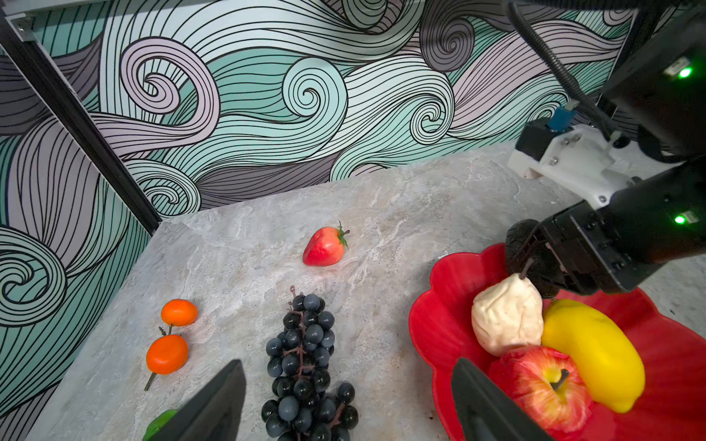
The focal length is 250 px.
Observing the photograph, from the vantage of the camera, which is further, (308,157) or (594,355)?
(308,157)

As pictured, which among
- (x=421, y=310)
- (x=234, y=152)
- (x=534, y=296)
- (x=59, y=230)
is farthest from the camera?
(x=234, y=152)

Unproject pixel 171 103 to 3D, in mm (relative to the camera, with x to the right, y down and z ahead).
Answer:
(-349, -226, 489)

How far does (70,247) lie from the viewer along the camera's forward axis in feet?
1.39

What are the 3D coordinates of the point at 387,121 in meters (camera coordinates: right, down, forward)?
(0.093, -0.230, 0.588)

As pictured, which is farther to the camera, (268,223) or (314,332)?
(268,223)

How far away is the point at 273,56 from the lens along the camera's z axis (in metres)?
0.48

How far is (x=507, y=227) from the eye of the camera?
41.6 cm

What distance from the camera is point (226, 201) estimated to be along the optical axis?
626 mm

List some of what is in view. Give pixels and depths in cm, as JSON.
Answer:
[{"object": "red strawberry", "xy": [324, 248], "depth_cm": 38.4}]

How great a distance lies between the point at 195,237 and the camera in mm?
522

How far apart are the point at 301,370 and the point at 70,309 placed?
1.425ft

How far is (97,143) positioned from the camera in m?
0.48

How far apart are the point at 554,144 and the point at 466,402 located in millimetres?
224

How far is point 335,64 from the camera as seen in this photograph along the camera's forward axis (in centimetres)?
50.4

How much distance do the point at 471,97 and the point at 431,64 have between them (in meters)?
0.13

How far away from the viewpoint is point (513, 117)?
0.64m

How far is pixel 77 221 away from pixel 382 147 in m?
0.63
